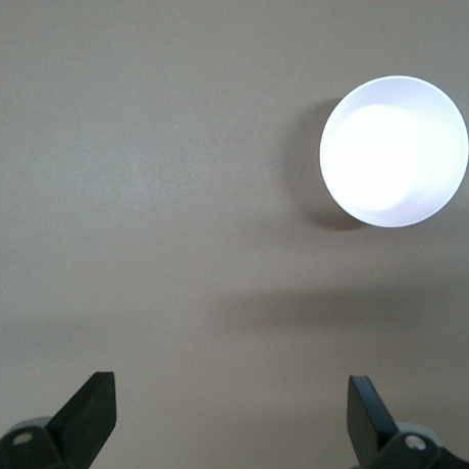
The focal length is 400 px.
### Robot self-check: advance 110 mm in gripper direction; still short of the white bowl at <395, 140>? (Y/N)
Y

### I need to line up with the white bowl at <395, 140>. How far sideways? No need to be exact. Use a full sentence.
I need to move sideways to line up with the white bowl at <395, 140>, and the move is 134 mm right.

### In the gripper frame, what's the up/down move from the current aim to the white bowl at <395, 140>? No need to be exact. Use a full sentence.
According to the wrist camera, the white bowl at <395, 140> sits relative to the claw's center line at 143 mm up.

